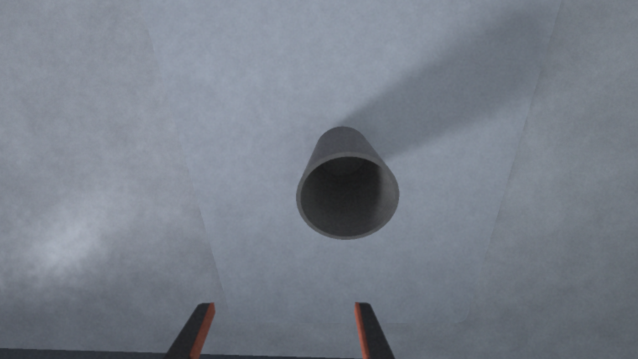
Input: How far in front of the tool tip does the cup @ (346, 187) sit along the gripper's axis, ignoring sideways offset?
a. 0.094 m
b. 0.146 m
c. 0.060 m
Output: b. 0.146 m
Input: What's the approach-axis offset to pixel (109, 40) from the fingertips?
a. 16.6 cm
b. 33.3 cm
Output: a. 16.6 cm
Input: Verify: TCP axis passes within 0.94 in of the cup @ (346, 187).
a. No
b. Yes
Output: a. No
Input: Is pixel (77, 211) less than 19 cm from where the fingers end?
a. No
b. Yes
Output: a. No
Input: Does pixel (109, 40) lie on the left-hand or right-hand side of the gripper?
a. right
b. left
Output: b. left
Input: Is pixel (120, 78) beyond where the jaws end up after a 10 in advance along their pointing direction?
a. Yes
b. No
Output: b. No
